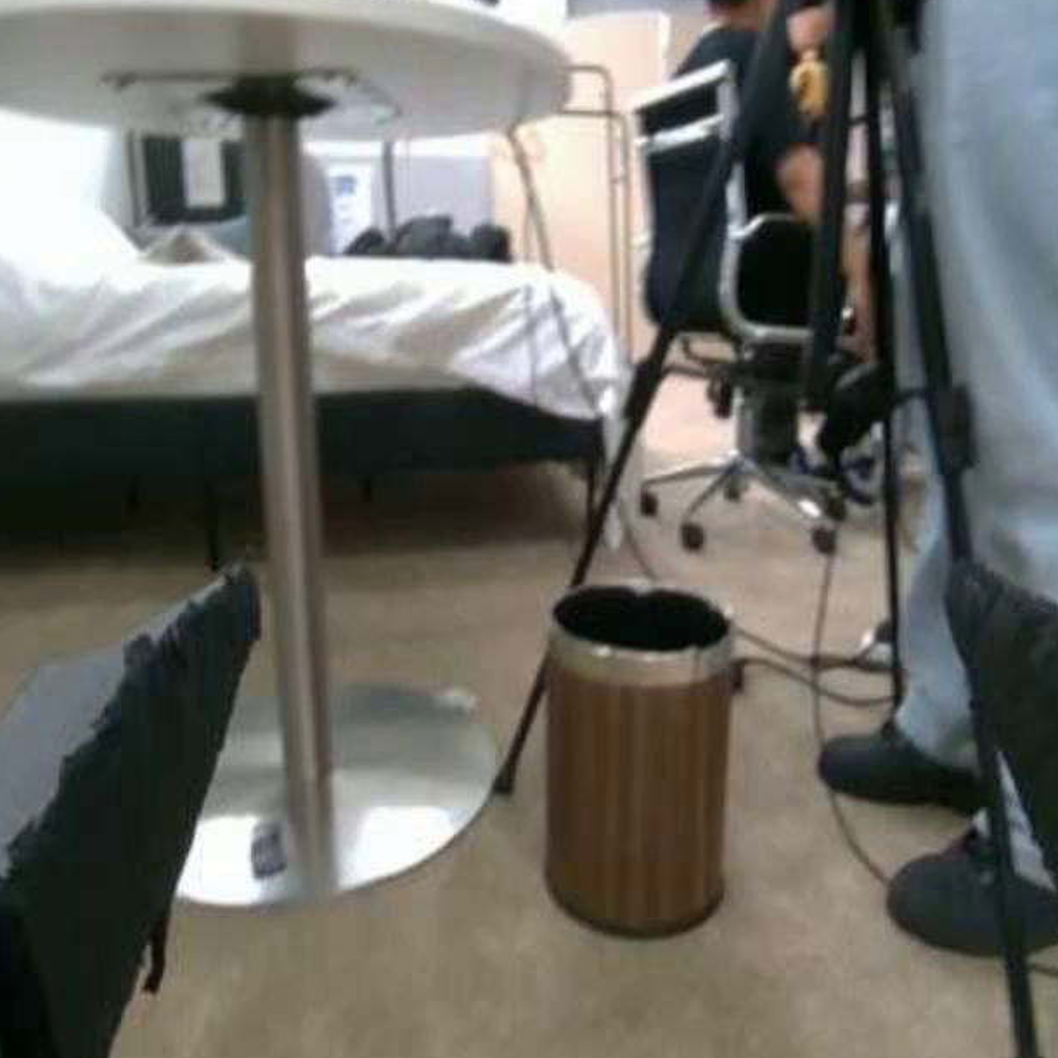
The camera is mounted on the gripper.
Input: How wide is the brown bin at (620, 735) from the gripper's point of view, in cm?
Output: 19 centimetres.
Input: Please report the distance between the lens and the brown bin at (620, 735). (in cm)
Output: 86 centimetres.
